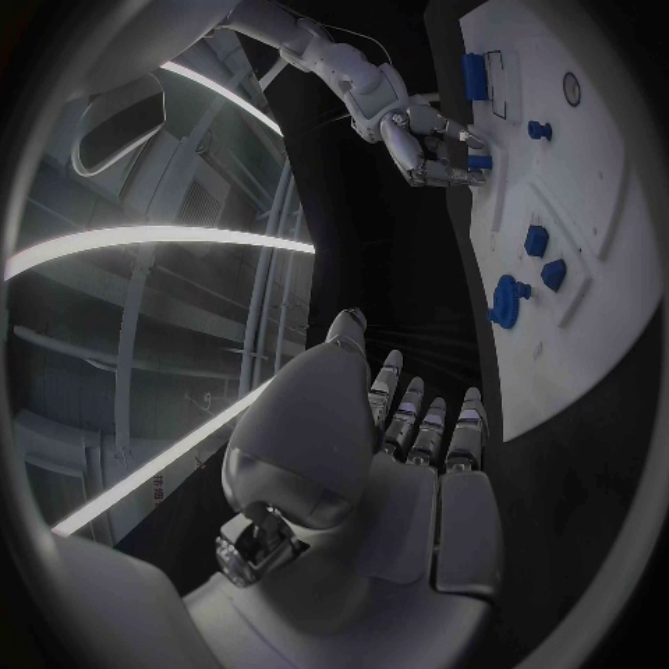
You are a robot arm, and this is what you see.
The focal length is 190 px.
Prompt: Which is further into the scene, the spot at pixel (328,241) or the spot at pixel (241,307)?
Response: spot at pixel (241,307)

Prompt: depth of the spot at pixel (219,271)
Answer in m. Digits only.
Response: 2.09

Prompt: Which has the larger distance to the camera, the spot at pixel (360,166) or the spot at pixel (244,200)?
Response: spot at pixel (244,200)

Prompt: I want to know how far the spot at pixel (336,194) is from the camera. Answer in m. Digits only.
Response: 1.35

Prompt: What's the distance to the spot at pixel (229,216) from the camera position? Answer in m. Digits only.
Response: 2.11

